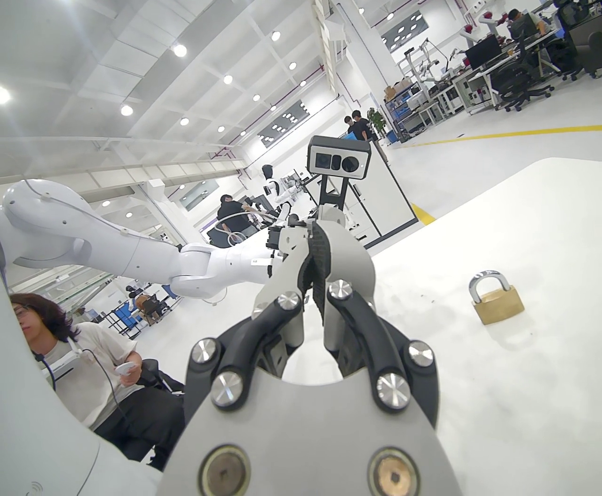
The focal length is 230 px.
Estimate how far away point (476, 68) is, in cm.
367.1
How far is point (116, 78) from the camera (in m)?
3.37
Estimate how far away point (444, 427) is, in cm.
18.6
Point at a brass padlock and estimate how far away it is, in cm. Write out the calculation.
Location: (497, 305)
Edges: (473, 305), (513, 286)
Size in pixels = sqrt((513 - 473)^2 + (305 - 286)^2) = 44 px
Physical size: about 4.4 cm
Depth = focal length * physical size / size in pixels = 230 * 4.4 / 44 = 23.0 cm
